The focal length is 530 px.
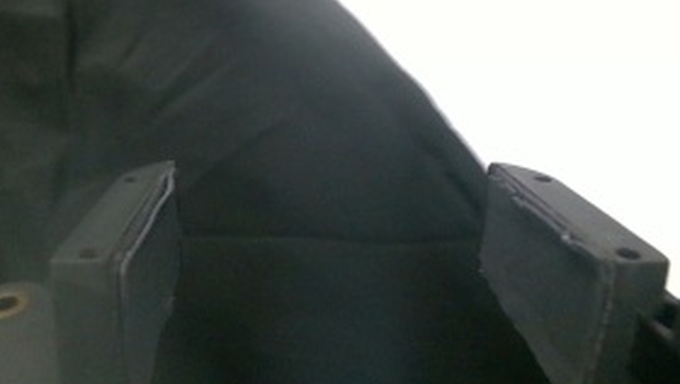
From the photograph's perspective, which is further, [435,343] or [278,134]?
[278,134]

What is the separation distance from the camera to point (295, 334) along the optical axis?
12.3 cm

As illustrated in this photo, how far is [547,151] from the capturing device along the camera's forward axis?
0.534ft

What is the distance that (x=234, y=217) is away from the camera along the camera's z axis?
0.475 feet

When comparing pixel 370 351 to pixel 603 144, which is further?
pixel 603 144

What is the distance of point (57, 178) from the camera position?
0.156 metres

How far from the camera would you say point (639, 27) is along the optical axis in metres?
0.187

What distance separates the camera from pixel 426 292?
4.96 inches

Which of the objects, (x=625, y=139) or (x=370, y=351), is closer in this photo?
(x=370, y=351)

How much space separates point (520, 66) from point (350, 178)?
74 millimetres

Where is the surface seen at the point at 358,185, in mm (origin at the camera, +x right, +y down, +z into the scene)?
(5, -2, 148)

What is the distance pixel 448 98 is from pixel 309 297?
0.269 ft

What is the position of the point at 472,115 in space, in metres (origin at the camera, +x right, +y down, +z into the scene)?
(0.041, -0.024, 0.169)

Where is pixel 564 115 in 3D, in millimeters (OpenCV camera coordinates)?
(69, -24, 169)

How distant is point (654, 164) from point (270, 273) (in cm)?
11.5

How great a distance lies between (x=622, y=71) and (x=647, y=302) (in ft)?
0.426

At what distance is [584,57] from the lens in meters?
0.181

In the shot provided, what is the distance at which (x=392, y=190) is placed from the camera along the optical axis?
5.76 inches

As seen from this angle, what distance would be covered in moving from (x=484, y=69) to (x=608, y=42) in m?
0.043

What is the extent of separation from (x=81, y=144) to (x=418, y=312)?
0.115 metres

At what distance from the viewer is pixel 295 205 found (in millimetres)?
144
